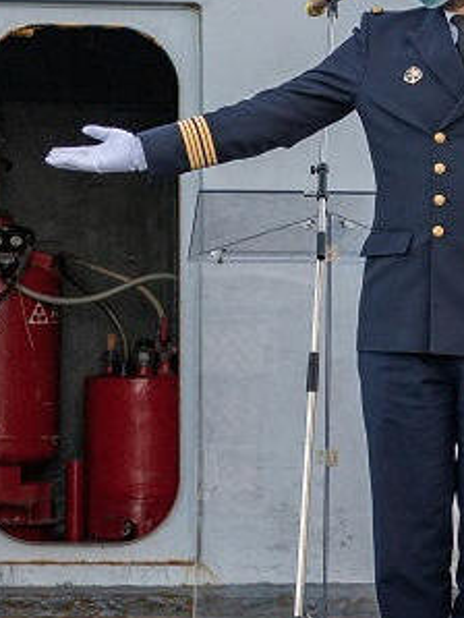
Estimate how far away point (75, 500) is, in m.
9.609
